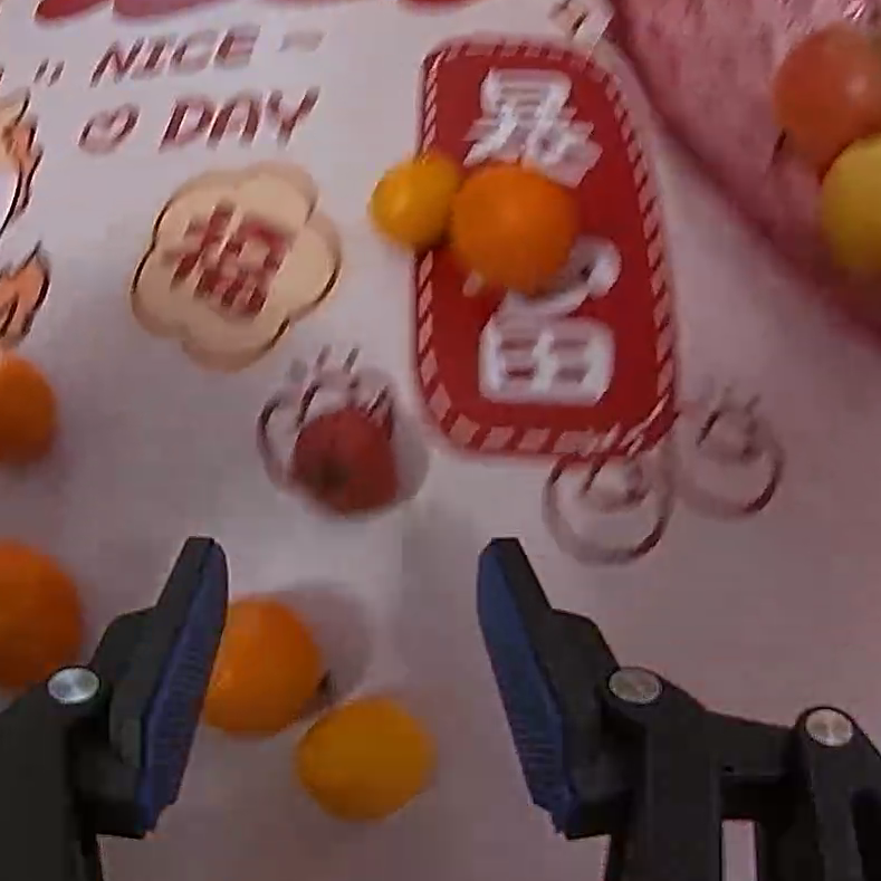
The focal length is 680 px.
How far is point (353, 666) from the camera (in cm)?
18.4
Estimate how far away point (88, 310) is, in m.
0.253
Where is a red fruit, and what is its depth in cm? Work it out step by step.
Location: (345, 467)
Edge pixels: (290, 473), (392, 451)
Apparent size = √((392 - 290)² + (473 - 451)²) = 104 px
Real size ≈ 2.9 cm
Depth = focal length · real size / apparent size = 680 · 2.9 / 104 = 19.0 cm
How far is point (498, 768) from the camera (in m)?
0.166
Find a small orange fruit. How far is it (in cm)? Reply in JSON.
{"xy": [10, 609], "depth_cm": 17.0}
